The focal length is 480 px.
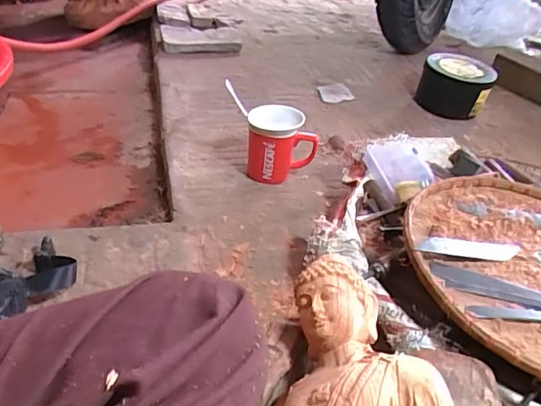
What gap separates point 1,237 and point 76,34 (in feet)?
3.453

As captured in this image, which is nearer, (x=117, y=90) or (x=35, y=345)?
(x=35, y=345)

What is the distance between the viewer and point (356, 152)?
738mm

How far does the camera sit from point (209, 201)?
0.746 metres

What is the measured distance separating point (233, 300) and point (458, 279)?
0.276m

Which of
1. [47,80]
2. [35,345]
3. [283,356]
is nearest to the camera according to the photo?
[35,345]

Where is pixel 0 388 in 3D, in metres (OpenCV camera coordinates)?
(-0.159, 0.109, 0.277)

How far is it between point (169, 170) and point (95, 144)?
22.9 centimetres

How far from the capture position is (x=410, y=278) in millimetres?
553

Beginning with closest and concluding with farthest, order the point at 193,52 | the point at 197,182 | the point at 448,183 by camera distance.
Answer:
the point at 448,183 → the point at 197,182 → the point at 193,52

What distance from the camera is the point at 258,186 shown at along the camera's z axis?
796 mm

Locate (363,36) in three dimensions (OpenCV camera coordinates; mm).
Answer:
(281, -506, 1468)

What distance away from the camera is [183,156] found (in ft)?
2.734

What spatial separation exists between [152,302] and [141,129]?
0.730 metres

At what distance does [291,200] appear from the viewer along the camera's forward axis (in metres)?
0.771

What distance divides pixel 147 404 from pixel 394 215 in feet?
1.434

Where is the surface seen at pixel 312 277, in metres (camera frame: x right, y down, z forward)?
(0.035, 0.062, 0.405)

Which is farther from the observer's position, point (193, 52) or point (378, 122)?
point (193, 52)

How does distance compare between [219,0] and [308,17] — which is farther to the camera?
[219,0]

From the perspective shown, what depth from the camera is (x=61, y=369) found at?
28.3 cm

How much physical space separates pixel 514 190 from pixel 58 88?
995 millimetres

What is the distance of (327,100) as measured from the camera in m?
1.105

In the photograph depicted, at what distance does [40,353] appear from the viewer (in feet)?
0.959
